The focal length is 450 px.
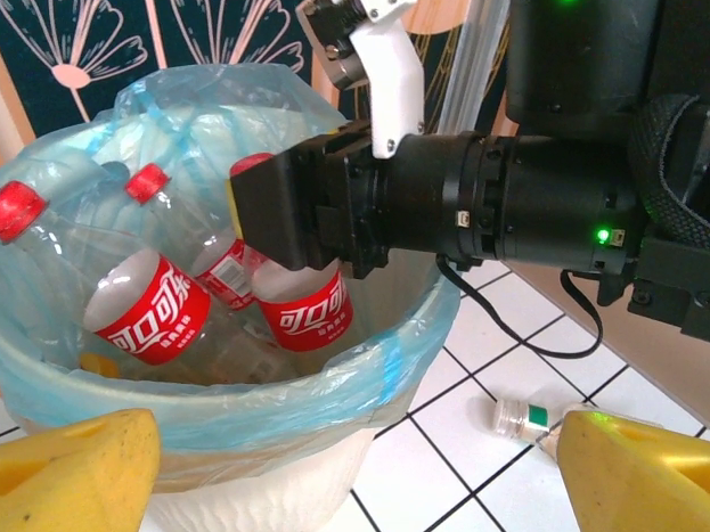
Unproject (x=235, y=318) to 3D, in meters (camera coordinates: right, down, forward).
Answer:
(-0.085, 0.037, 0.320)

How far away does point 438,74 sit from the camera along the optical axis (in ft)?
2.248

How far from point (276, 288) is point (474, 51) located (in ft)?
1.854

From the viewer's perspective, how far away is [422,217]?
7.54 inches

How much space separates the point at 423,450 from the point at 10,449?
0.452m

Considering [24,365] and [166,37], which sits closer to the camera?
[24,365]

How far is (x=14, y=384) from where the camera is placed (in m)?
0.184

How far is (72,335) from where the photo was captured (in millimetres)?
264

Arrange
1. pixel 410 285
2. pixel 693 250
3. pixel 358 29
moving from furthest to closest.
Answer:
1. pixel 410 285
2. pixel 358 29
3. pixel 693 250

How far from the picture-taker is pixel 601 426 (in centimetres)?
8.1

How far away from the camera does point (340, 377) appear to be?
7.38 inches

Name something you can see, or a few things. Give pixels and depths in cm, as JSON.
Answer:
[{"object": "bin", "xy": [332, 391], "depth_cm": 18.8}]

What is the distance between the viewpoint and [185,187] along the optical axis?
14.53 inches

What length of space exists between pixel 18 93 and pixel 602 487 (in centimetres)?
50.9

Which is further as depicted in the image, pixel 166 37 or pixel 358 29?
pixel 166 37

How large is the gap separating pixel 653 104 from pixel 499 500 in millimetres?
419

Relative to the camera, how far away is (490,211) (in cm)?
17.8

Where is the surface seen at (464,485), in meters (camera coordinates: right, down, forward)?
(0.110, 0.221, 0.451)
